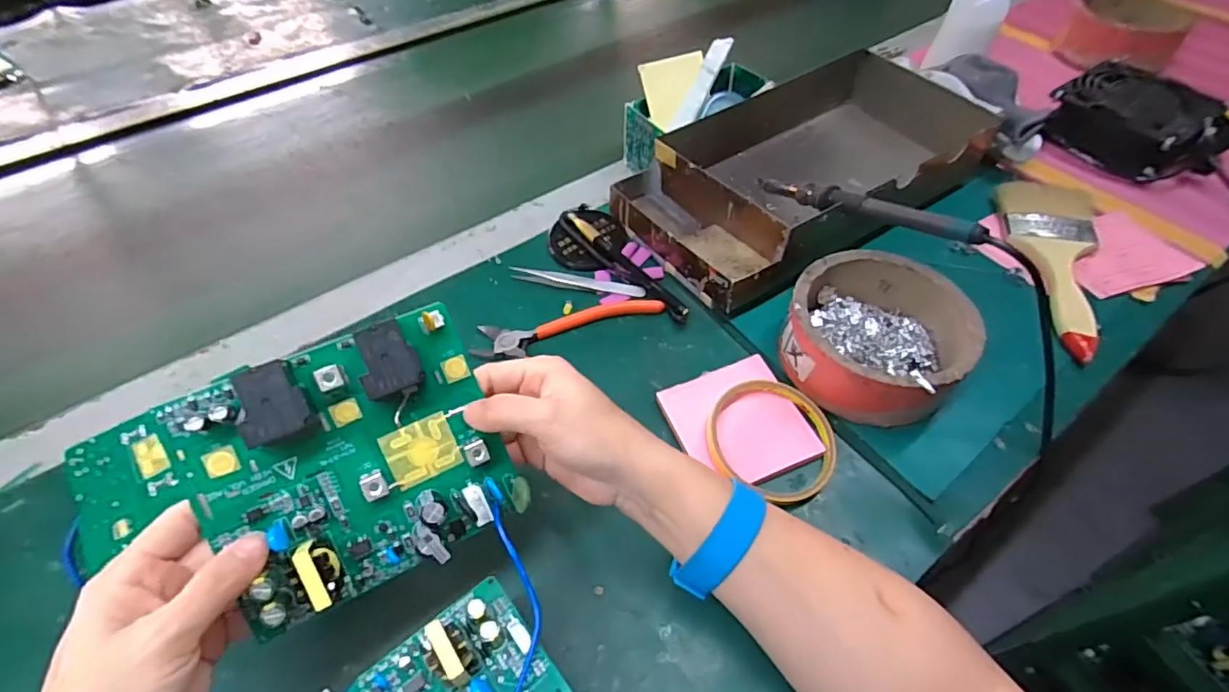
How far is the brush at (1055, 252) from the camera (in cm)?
46.5
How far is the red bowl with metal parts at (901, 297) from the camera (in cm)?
40.4
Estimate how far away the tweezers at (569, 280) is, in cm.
47.2
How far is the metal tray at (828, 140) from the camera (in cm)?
51.4
